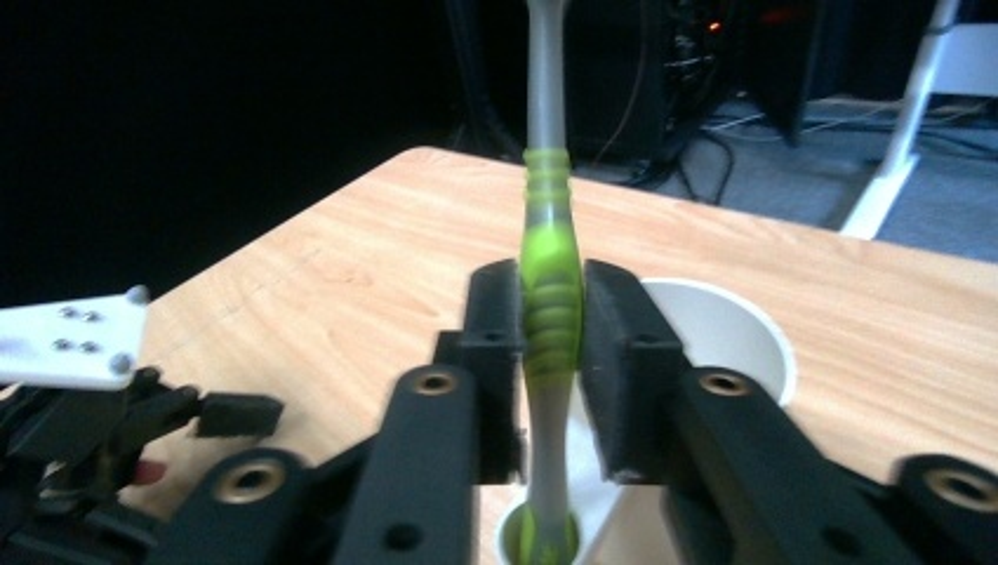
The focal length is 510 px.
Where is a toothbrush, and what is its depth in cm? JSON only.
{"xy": [549, 253], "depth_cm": 9.6}
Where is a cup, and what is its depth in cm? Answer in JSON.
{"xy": [733, 337], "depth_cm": 18.0}
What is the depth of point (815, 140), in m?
1.681
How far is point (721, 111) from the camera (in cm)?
194.8
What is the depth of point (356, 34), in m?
1.227
